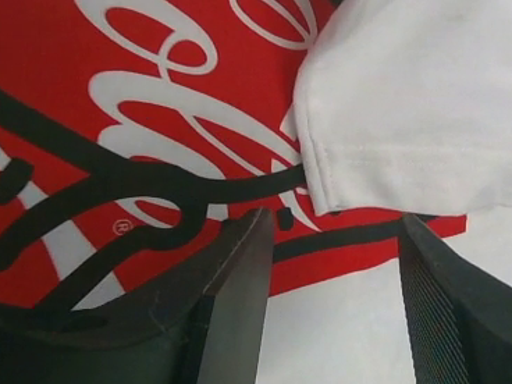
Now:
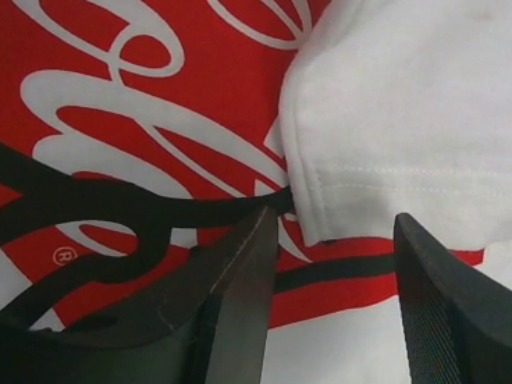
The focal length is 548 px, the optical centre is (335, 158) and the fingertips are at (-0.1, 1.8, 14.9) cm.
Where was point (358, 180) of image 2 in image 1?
[359, 157]
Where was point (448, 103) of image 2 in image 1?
[431, 92]
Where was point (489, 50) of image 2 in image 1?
[462, 47]
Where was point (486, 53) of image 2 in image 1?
[460, 50]
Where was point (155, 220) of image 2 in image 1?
[194, 197]
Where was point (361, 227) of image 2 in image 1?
[363, 199]
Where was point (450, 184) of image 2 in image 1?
[435, 159]
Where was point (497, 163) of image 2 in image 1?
[474, 141]
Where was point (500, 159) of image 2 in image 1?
[476, 137]
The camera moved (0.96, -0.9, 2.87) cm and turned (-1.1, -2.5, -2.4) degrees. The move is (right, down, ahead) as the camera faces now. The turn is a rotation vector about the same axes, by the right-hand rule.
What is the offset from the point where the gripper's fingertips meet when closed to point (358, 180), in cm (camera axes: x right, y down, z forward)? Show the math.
Same point in image 1: (359, 157)
Lens distortion: small
With the camera's turn undone = (359, 157) rotated by (1.1, 2.5, 2.4) degrees = (383, 148)
Parallax in y = 148 − 180 = -32 px
Pixels from centre = 148 − 158 = -10 px
Depth = (focal length × move down − pixels from centre × move ahead) ÷ parallax = (548 × (-0.9) − (-10) × 2.87) ÷ (-32) = (-493.2 − (-28.7)) ÷ (-32) = -464.5 ÷ (-32) = 14.5 cm
Right of the camera = (x − centre x) × depth ÷ focal length = (358 − 335) × 14.5 ÷ 548 = 0.6 cm
Down from the camera = (y − centre y) × depth ÷ focal length = (180 − 158) × 14.5 ÷ 548 = 0.6 cm
From the fingertips = (right, down, depth) − fingertips = (0.6, 0.6, 14.5) − (-0.1, 1.8, 14.9) = (0.7, -1.2, -0.4) cm
Is that point where the fingertips would close? maybe
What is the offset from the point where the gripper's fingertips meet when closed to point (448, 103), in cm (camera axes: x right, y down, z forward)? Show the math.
Same point in image 1: (431, 92)
Lens distortion: small
With the camera's turn undone = (431, 92) rotated by (1.1, 2.5, 2.4) degrees = (459, 85)
Parallax in y = 85 − 103 = -18 px
Pixels from centre = 85 − 158 = -73 px
Depth = (focal length × move down − pixels from centre × move ahead) ÷ parallax = (548 × (-0.9) − (-73) × 2.87) ÷ (-18) = (-493.2 − (-209.51)) ÷ (-18) = -283.69 ÷ (-18) = 15.8 cm
Right of the camera = (x − centre x) × depth ÷ focal length = (448 − 335) × 15.8 ÷ 548 = 3.3 cm
Down from the camera = (y − centre y) × depth ÷ focal length = (103 − 158) × 15.8 ÷ 548 = -1.6 cm
From the fingertips = (right, down, depth) − fingertips = (3.3, -1.6, 15.8) − (-0.1, 1.8, 14.9) = (3.4, -3.4, 0.9) cm
Is that point where the fingertips would close? no
